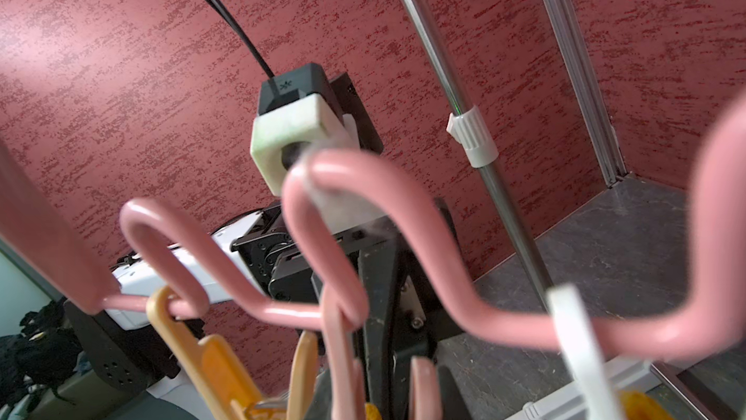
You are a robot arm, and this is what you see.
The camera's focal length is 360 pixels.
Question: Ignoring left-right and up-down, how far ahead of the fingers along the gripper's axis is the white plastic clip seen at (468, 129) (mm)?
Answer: Estimated 247 millimeters.

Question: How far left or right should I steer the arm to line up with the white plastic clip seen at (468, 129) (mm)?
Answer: I'd say 68 millimeters to the right.

